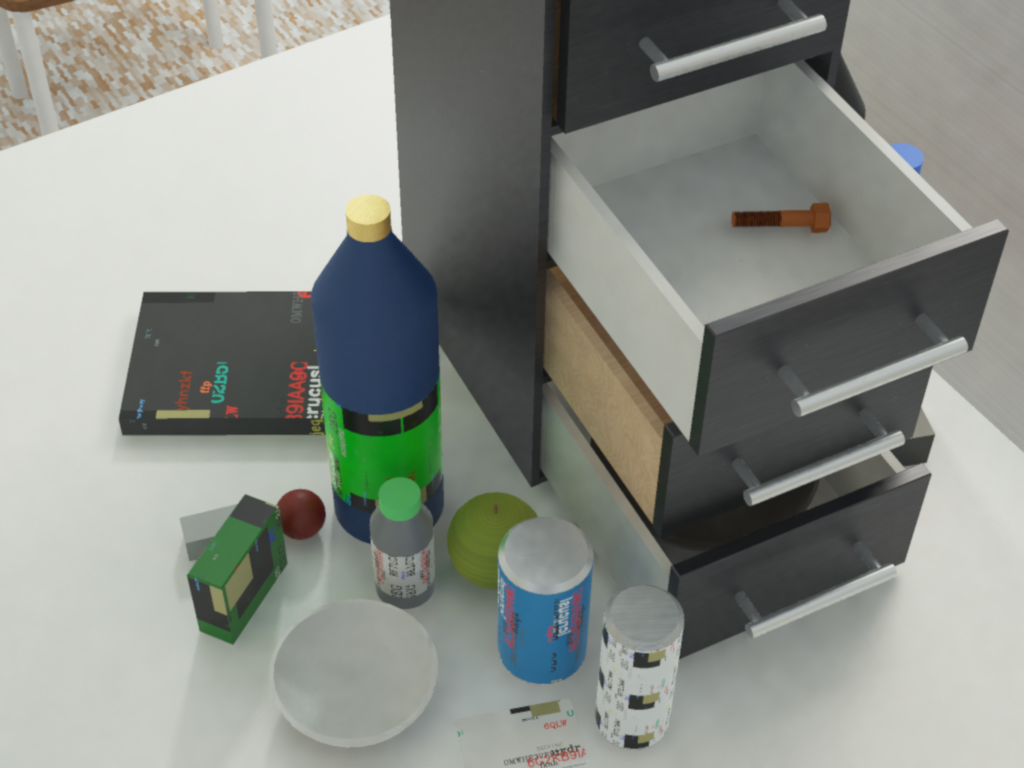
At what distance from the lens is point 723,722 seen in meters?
1.19

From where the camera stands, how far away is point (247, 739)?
118.1 cm

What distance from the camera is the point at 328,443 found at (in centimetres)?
124.8

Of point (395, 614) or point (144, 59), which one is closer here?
point (395, 614)

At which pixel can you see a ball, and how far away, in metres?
(301,514), 1.273 metres

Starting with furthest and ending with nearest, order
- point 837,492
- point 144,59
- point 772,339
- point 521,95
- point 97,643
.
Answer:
point 144,59 → point 837,492 → point 97,643 → point 521,95 → point 772,339

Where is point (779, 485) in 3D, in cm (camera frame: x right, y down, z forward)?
(17.8, 6.7, 110.2)

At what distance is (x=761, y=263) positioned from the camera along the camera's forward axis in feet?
3.80

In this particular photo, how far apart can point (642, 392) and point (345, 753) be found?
33.9cm

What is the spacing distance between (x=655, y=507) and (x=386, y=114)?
0.67 m

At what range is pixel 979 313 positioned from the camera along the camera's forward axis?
107.6cm

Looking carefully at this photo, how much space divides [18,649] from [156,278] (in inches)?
15.73

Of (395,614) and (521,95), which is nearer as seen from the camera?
(521,95)

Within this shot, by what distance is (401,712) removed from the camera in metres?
1.19

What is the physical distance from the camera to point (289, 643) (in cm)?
120.5

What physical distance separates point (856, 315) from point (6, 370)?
0.76m

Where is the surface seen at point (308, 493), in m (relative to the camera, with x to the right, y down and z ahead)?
(-0.158, 0.085, 1.285)

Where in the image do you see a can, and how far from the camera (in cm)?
[638,665], 109.4 cm

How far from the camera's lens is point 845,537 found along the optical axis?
1.21 meters
